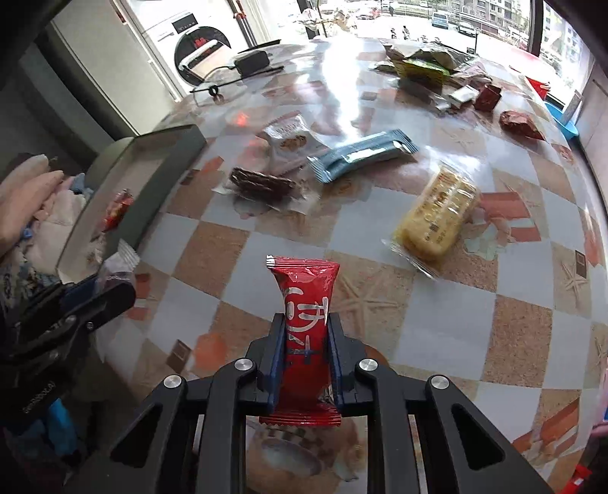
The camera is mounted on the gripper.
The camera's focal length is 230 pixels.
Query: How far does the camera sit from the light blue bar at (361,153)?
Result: Roughly 0.176 metres.
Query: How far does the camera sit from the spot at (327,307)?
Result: Roughly 0.113 metres.
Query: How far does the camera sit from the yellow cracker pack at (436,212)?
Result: Roughly 0.143 metres.
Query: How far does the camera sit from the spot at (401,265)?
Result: Roughly 0.150 metres.
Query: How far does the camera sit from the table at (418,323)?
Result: Roughly 0.132 metres.
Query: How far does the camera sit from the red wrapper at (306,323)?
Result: Roughly 0.106 metres.
